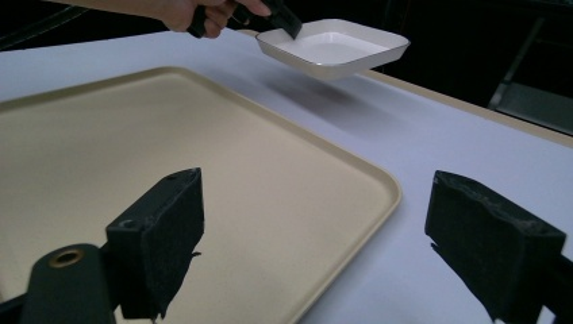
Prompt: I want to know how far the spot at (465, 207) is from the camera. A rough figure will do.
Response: Approx. 0.08 metres.

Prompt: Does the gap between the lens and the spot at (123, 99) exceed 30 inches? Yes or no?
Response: No.

